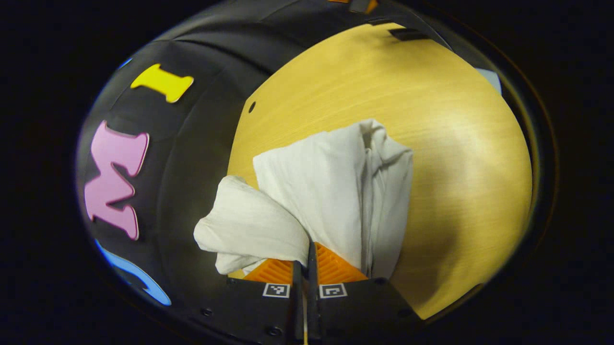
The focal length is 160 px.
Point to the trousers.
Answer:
(330,191)

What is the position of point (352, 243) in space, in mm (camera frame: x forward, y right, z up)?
(101, 35, -59)

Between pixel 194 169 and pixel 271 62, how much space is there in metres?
0.789

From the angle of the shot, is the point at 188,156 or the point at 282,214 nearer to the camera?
the point at 282,214

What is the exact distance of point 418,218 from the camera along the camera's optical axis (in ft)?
0.363

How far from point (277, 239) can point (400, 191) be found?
107 mm

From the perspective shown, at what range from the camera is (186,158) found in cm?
37.5

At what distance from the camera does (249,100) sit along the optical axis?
0.529 metres

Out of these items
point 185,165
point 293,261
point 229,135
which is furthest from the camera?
point 229,135

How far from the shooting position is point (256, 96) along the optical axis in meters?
0.486

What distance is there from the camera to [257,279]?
0.066 m

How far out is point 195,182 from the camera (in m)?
0.390

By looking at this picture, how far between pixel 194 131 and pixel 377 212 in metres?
0.561

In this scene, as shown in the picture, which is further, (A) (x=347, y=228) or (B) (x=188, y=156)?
(B) (x=188, y=156)

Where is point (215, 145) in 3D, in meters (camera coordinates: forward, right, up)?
(0.467, -0.321, 0.119)

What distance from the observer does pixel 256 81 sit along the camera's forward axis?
59.8cm

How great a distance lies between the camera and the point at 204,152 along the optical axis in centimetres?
42.9

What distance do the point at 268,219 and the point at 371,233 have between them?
0.281 ft
